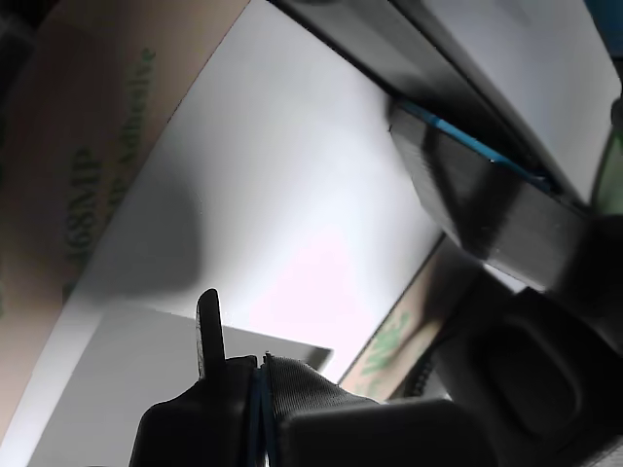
From the camera, how far is the point at (310, 275) in inches? -> 6.5
I'd like the distance from the camera to the point at (38, 143). Use inches. -> 3.9
Looking from the camera, how much further away is the point at (266, 229) than the point at (38, 319) in inches? -> 1.1
Looking at this photo, what's the depth of the point at (441, 77) in inches? -> 5.2
Is the point at (98, 285) less than 10 inches away from where the picture was taken? True or false? -> True.
Depth to the point at (342, 187), please. Use inches. -> 6.2
